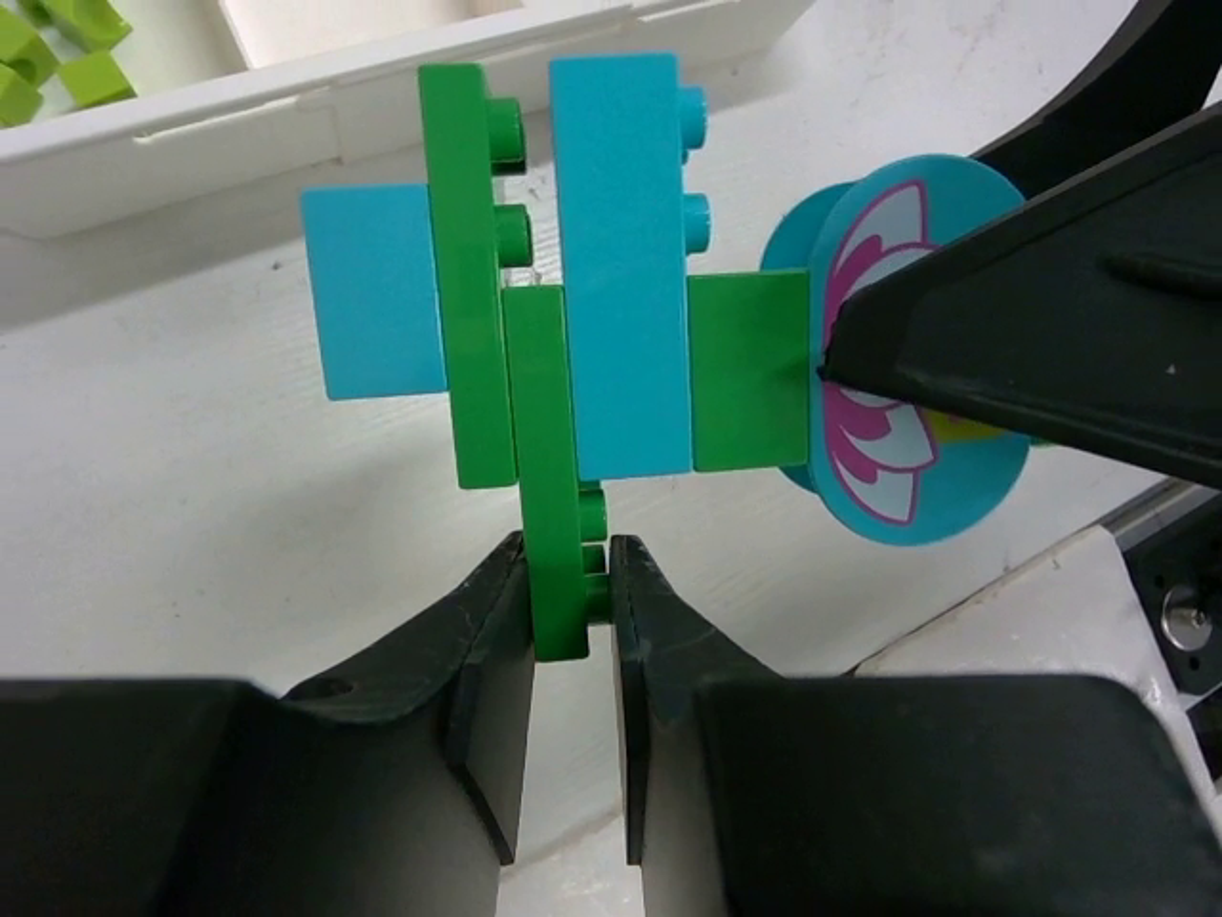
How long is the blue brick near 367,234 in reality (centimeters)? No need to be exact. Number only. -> 3
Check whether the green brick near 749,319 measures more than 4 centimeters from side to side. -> No.
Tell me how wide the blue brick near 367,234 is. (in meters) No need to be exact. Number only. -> 0.02
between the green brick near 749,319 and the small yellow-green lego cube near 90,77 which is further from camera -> small yellow-green lego cube
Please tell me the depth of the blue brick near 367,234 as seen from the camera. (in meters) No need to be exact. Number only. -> 0.11
